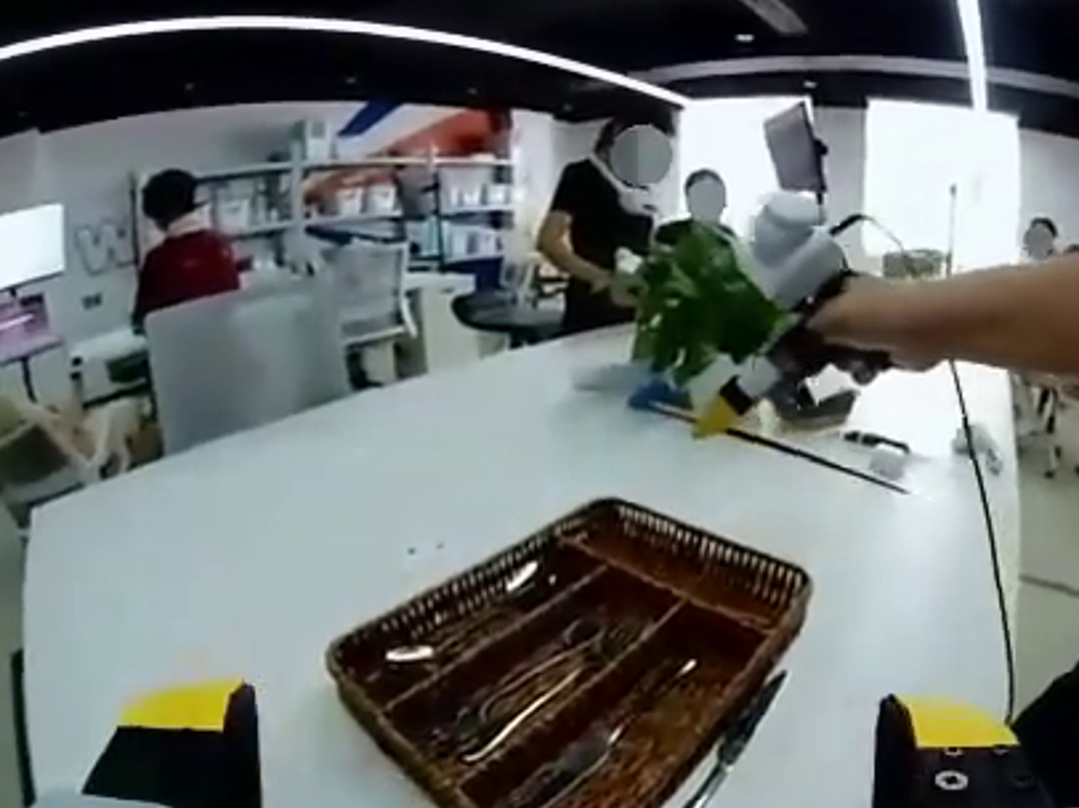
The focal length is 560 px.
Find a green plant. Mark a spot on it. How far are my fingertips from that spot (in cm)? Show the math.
Where the fingertips would meet: at (561, 641), depth ≈ 12.4 cm
Green plant: at (705, 309), depth ≈ 85.0 cm
Ahead = object depth - fingertip depth = 85.0 - 12.4 = 72.6 cm
Right of the fingertips ≈ 21.2 cm
Down from the fingertips ≈ -23.3 cm
Total distance = sqrt(ahead^2 + right^2 + down^2) = sqrt(72.6^2 + 21.2^2 + (-23.3)^2) = 79.1 cm
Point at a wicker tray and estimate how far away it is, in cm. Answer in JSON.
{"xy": [663, 594], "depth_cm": 46.4}
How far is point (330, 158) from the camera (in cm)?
464.6
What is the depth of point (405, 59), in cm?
444.5
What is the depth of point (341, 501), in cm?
70.2
